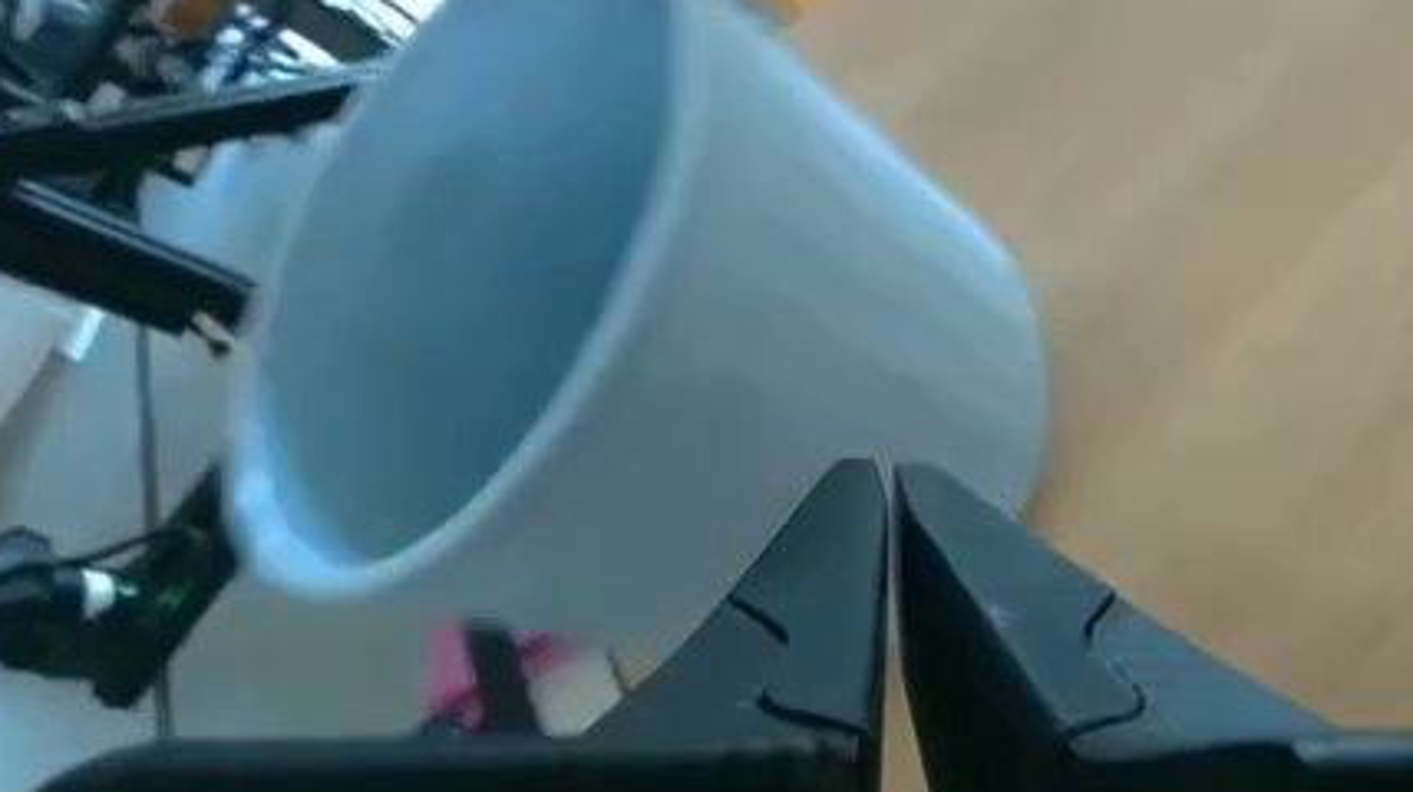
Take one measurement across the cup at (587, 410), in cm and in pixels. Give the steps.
Physical size ≈ 7.5 cm
Edge pixels: (413, 602), (856, 117)
Size in pixels = sqrt((856 - 413)^2 + (602 - 117)^2) = 657 px
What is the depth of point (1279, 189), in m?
0.160
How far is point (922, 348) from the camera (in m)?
0.135
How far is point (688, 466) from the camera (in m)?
0.110
